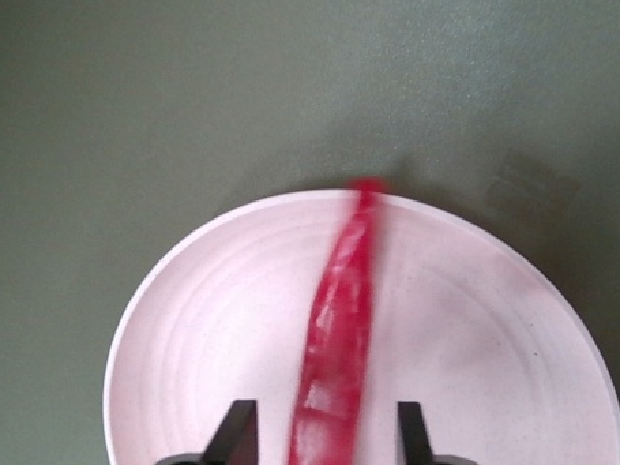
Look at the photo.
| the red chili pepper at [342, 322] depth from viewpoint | 20 cm |
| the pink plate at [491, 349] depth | 19 cm |
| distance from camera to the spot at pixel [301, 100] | 20 cm |
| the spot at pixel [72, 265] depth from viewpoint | 24 cm |
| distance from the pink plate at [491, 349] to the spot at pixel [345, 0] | 14 cm |
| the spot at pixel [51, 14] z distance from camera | 22 cm |
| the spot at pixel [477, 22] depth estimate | 18 cm |
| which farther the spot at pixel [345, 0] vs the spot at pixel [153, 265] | the spot at pixel [153, 265] |
